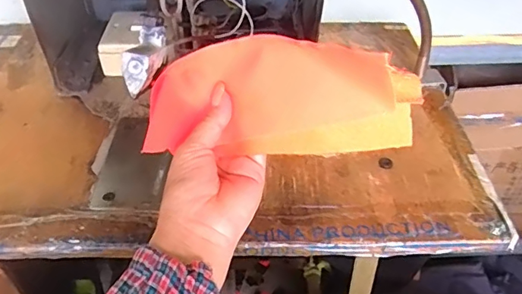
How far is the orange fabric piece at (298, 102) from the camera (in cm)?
35.2
